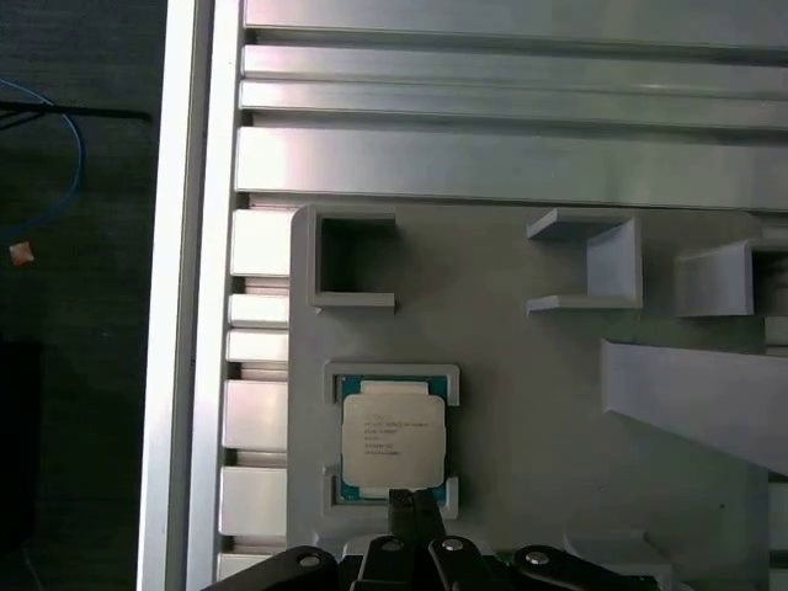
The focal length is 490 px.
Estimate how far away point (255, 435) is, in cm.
22.5
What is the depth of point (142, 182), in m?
1.088
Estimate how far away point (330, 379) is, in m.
0.207
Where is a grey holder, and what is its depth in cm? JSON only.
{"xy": [740, 277], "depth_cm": 18.6}
